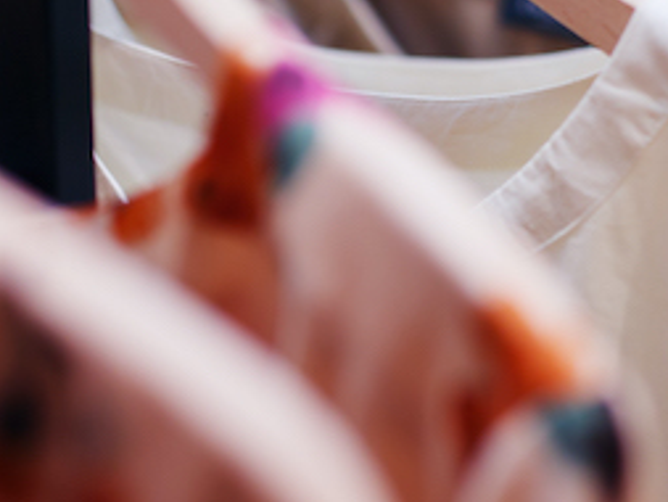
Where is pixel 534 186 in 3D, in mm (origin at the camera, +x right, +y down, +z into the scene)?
(67, -21, 440)

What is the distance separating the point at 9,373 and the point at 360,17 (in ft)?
1.76

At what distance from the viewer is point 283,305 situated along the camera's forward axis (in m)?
0.27

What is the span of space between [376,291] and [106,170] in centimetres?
36

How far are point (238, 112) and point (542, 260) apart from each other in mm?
213

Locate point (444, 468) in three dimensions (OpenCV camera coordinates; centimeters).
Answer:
(2, 4, 25)

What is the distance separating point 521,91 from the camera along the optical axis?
0.54m

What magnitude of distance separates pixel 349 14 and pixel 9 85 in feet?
1.15

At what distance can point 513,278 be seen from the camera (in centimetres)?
21

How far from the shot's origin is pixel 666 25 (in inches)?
14.8

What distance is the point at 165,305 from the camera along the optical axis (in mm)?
212

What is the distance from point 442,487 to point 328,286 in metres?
0.04

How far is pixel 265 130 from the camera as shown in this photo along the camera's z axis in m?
0.24

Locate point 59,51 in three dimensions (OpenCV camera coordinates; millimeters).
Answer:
(-81, -60, 409)

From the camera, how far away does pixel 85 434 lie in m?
0.22

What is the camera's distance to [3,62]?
1.37 feet

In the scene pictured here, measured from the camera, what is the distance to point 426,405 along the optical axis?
0.79 ft
